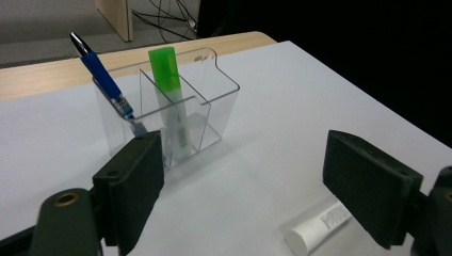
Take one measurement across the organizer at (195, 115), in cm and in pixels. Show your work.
Real size ≈ 12.9 cm
Edges: (105, 127), (235, 96)
Size in the image = √((235 − 105)² + (127 − 96)²) = 134 px
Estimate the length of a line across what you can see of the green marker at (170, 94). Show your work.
Real size ≈ 11.8 cm
Edges: (160, 48), (185, 157)
Size in the image = √((185 − 160)² + (157 − 48)²) = 112 px
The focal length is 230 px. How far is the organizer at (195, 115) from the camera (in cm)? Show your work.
Distance from the camera = focal length × real size ÷ size in the image = 230 × 12.9 ÷ 134 = 22.1 cm
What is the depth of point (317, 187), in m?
0.29
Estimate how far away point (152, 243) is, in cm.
20.4
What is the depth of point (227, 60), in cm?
44.7
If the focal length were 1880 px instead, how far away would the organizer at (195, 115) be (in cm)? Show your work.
Distance from the camera = focal length × real size ÷ size in the image = 1880 × 12.9 ÷ 134 = 181.0 cm
